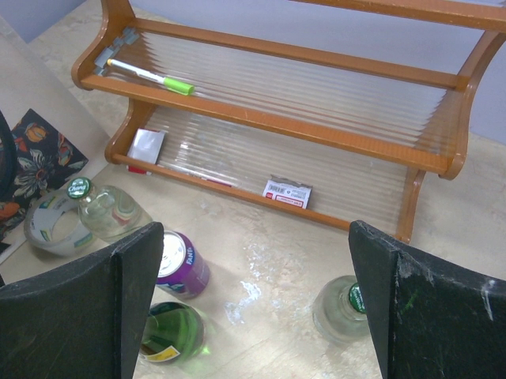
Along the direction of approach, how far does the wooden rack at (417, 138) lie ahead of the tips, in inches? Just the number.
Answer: 8.0
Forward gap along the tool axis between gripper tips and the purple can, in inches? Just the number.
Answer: 2.6
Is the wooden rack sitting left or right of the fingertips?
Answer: right
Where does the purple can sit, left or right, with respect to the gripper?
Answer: left
